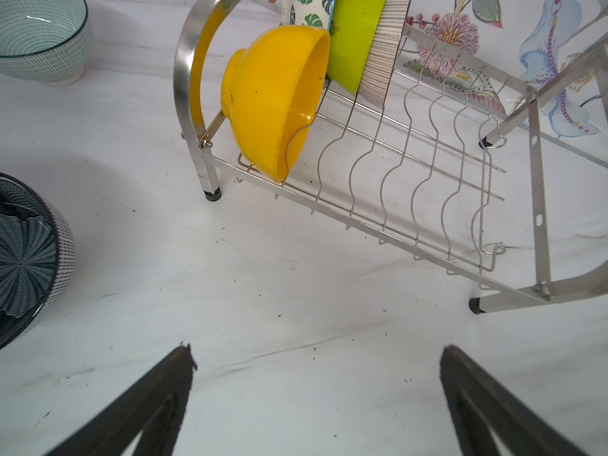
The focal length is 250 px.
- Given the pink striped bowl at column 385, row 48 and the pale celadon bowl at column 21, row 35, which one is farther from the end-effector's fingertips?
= pale celadon bowl
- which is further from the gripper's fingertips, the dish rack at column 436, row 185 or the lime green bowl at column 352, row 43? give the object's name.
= dish rack
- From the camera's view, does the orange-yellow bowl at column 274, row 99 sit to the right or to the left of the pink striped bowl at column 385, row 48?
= left
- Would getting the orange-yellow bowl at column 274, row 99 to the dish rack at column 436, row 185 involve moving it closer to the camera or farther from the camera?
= farther
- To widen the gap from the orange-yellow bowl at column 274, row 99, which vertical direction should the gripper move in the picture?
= down
